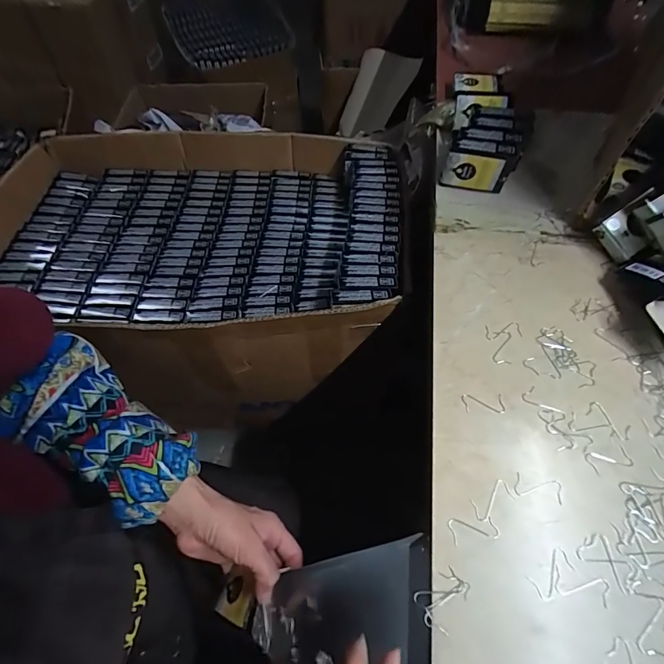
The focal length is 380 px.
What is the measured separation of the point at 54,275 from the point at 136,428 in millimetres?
347

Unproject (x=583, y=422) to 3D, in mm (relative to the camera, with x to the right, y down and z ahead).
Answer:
(211, 76, 318)

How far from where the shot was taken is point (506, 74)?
0.60 m

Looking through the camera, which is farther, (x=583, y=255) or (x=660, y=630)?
(x=583, y=255)

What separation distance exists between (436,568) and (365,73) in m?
1.30

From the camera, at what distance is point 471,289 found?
0.39m

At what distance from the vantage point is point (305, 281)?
1.794 feet

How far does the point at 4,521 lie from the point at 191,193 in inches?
22.53

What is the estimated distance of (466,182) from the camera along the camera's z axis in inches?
17.92

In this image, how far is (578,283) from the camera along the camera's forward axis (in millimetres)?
390

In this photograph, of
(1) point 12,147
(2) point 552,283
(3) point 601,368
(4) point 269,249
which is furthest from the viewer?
(1) point 12,147

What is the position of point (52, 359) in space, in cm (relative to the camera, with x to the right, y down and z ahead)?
(-23.4, 2.3, 31.6)

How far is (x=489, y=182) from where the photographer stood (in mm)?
449

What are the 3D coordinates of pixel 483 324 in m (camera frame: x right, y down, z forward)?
(0.147, -0.008, 0.369)

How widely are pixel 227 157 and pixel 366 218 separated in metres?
0.36

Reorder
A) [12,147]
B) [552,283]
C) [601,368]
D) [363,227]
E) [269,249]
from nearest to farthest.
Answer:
[601,368] < [552,283] < [363,227] < [269,249] < [12,147]

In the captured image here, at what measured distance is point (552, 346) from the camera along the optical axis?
0.36m

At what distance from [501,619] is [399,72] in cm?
110.5

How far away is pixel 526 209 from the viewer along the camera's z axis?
17.65 inches

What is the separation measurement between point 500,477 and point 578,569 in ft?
0.24

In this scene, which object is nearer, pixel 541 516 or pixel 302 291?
pixel 541 516

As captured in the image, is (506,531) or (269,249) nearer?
(506,531)

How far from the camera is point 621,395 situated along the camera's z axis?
32.9 centimetres
